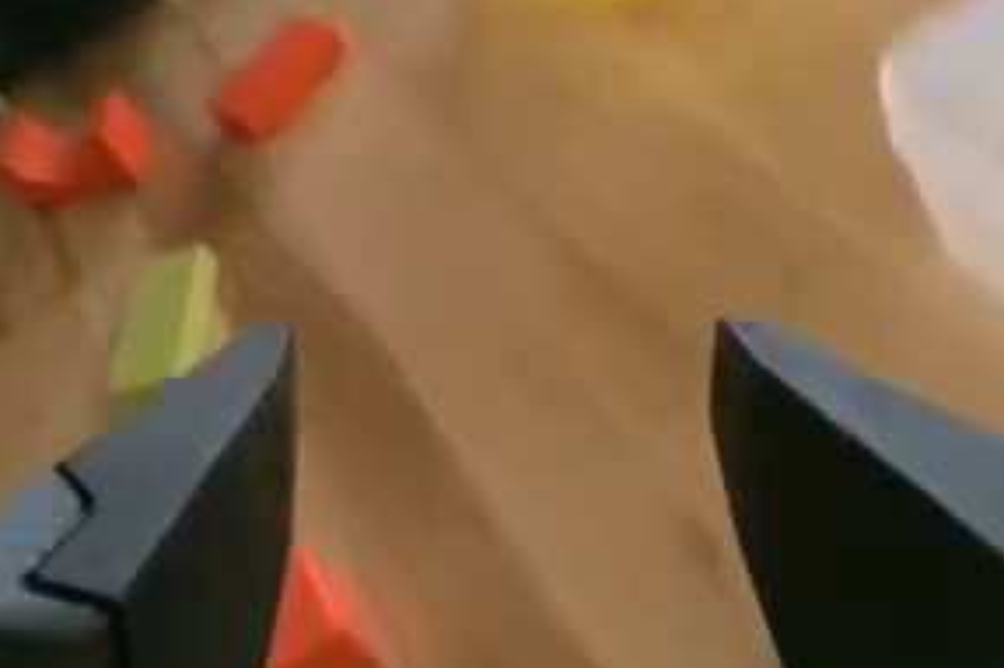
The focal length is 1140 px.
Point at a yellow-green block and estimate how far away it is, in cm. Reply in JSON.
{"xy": [173, 327], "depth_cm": 40.9}
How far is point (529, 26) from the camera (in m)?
0.47
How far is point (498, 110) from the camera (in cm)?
44.3
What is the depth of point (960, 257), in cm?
31.9
